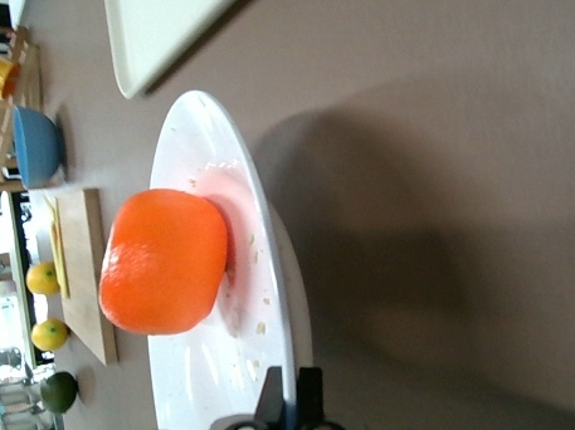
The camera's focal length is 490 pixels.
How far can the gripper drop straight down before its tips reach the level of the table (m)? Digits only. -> 0.058
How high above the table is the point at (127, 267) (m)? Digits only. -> 0.080
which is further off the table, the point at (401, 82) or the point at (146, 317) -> point at (146, 317)
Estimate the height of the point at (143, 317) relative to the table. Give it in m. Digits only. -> 0.075
